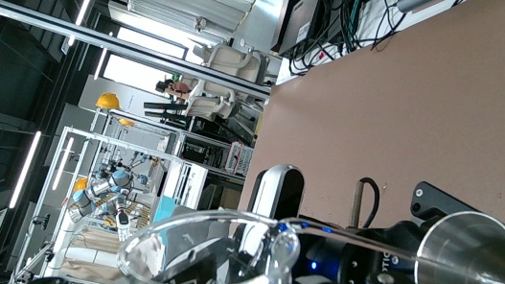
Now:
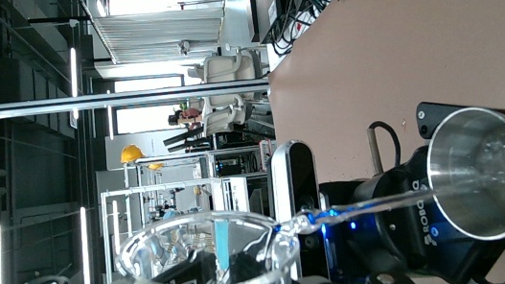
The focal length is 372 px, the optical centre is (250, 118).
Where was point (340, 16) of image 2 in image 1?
[366, 65]
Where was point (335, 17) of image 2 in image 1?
[361, 64]
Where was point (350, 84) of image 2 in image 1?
[348, 130]
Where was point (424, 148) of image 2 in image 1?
[409, 224]
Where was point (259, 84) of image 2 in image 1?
[257, 90]
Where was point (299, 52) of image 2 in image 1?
[312, 79]
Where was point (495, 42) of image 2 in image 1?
[500, 153]
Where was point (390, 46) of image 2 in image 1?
[401, 113]
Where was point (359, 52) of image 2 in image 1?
[370, 105]
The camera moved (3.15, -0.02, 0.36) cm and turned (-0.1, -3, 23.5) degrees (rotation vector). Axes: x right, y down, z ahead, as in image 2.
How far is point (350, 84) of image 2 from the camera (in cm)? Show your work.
Same point in image 1: (348, 130)
Lens distortion: small
With the camera's turn undone = (348, 130) rotated by (0.1, 3, -23.5) degrees = (365, 85)
Disparity in x = 365 - 350 = 15 px
Pixels from centre = 365 - 250 = 115 px
Depth = (focal length * move right - pixels from centre * move ahead) / disparity = (372 * 3.15 - 115 * 0.36) / 15 = (1171.8 - 41.4) / 15 = 1130.4 / 15 = 75.4 cm
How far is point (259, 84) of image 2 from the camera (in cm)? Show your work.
Same point in image 1: (257, 90)
Lens distortion: small
With the camera's turn undone = (257, 90) rotated by (0.1, 3, -23.5) degrees = (264, 85)
Disparity in x = 264 - 259 = 5 px, too small to triangulate
Estimated depth: about 136.4 cm
